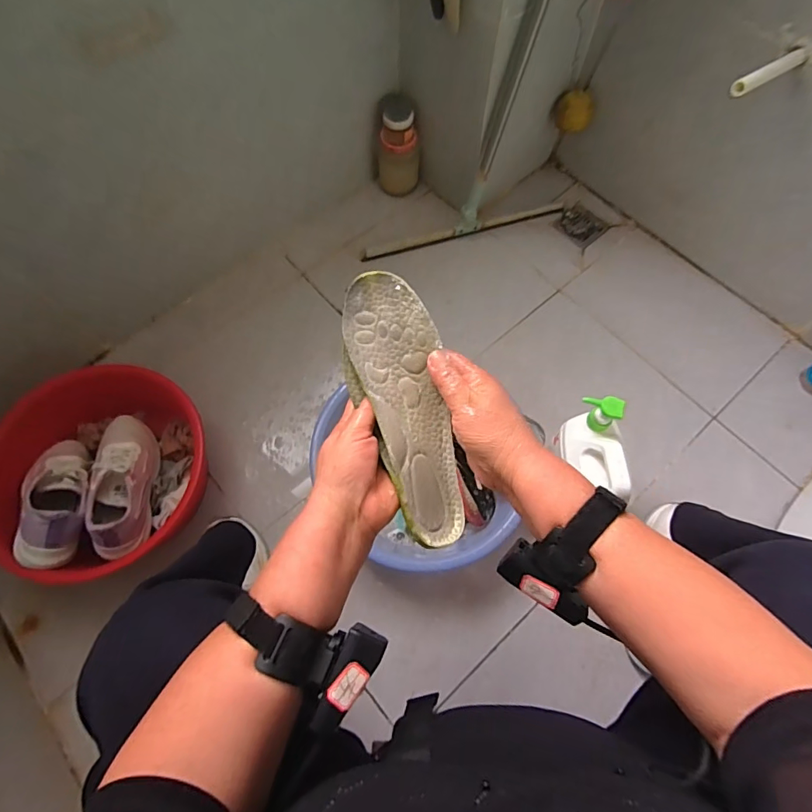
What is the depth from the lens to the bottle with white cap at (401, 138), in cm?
104.6
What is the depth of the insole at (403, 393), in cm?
38.8
